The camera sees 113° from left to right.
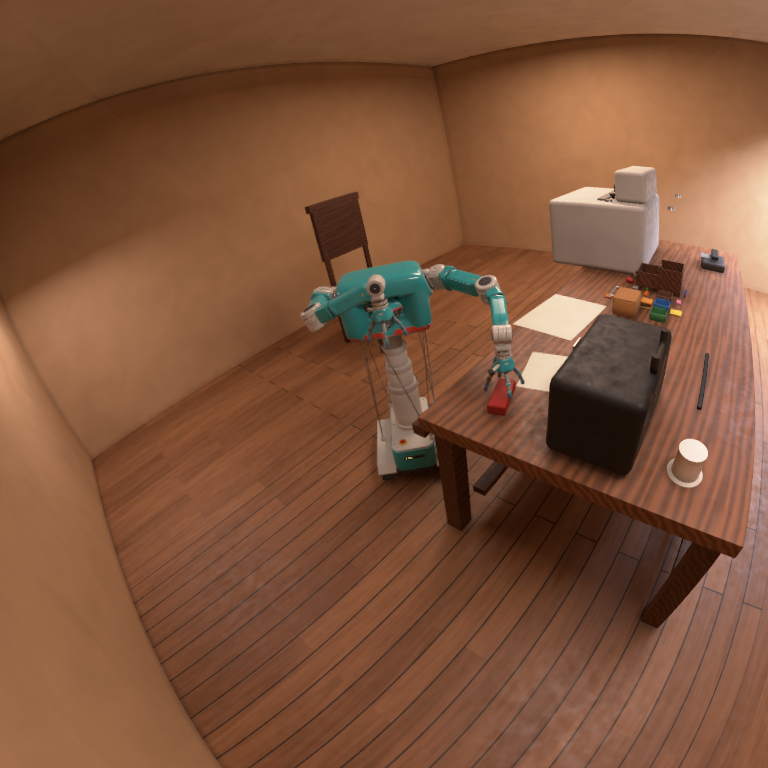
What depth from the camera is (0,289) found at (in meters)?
2.074

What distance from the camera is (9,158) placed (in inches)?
69.22

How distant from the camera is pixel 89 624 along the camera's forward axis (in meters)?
1.042

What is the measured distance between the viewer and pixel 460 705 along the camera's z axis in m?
1.116

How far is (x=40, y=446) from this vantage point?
176.8cm

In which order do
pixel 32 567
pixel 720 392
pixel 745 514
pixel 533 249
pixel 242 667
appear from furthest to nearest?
pixel 533 249 → pixel 242 667 → pixel 720 392 → pixel 32 567 → pixel 745 514

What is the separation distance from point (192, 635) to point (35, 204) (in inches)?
136.26

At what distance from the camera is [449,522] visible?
187.0 cm

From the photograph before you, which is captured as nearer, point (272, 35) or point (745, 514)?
point (745, 514)

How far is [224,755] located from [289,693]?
0.437m

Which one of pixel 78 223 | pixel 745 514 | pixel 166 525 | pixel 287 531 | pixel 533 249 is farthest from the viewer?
pixel 533 249

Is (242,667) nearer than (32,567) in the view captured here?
No

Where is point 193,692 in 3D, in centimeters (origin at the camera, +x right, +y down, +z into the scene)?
(-88.2, 142.8, 125.1)

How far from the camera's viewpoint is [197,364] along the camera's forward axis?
145.41 inches

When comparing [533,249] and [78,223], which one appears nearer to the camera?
[78,223]

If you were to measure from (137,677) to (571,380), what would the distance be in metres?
1.973

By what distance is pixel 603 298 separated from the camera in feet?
6.511

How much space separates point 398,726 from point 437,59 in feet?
22.275

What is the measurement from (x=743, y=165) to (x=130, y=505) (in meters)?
6.936

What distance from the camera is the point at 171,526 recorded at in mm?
2194

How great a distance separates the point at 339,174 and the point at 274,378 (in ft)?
8.564

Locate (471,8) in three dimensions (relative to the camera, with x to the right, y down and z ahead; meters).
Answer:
(0.807, -3.461, 2.337)

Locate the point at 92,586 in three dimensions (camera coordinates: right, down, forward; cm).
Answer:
(-140.9, 97.9, 133.2)
